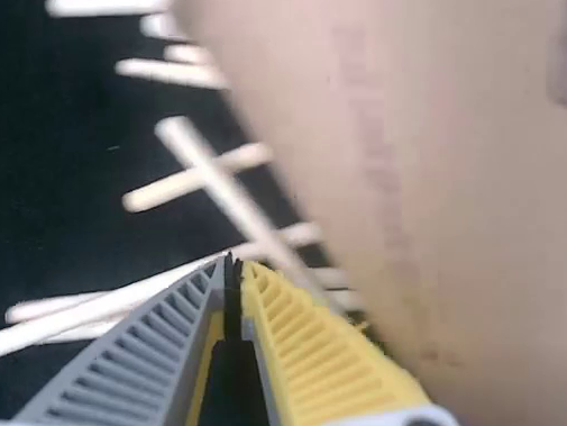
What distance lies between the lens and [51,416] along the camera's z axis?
79mm

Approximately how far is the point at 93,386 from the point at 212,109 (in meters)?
0.077

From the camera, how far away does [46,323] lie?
0.136 m

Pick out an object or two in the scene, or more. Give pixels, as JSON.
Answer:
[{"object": "cup", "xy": [440, 153]}]

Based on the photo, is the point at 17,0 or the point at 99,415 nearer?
the point at 99,415

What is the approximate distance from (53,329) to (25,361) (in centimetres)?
1.1

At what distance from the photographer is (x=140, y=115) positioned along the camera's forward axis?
0.138m

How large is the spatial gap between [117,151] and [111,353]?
0.063 m

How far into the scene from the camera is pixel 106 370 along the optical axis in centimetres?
9.0

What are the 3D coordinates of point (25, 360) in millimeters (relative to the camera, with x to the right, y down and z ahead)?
(-68, 39, 137)

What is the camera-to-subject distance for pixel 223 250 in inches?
5.36

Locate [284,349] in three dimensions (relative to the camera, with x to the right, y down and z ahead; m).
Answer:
(0.000, 0.025, 0.096)

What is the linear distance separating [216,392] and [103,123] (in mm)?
77

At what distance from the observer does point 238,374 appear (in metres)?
0.133

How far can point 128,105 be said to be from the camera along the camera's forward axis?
139mm

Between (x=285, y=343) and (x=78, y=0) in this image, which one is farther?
(x=78, y=0)

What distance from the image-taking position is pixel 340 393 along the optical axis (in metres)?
0.085
